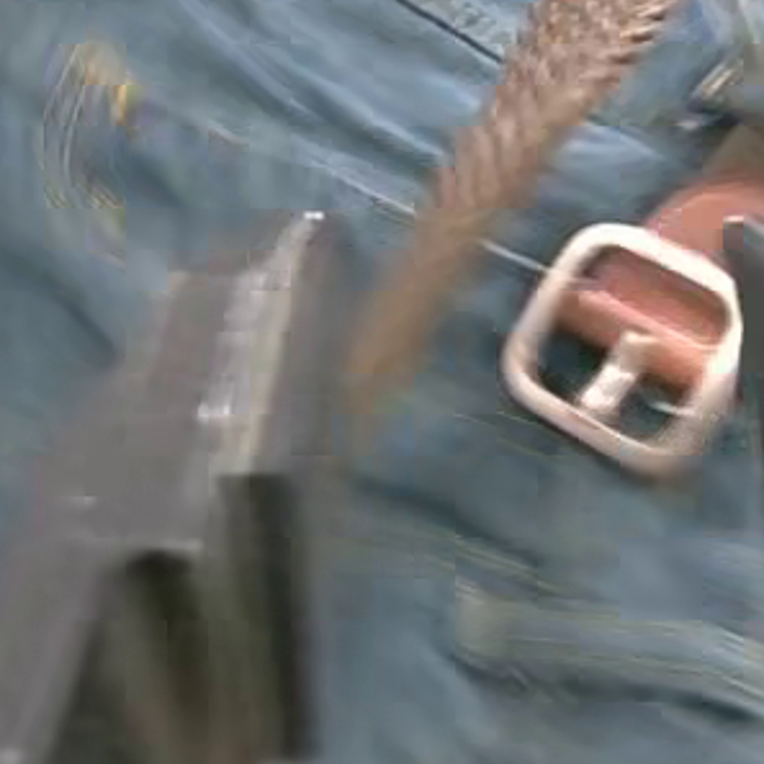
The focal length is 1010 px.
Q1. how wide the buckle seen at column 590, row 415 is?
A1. 4.6 cm

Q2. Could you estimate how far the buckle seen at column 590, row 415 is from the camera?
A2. 19.2 cm

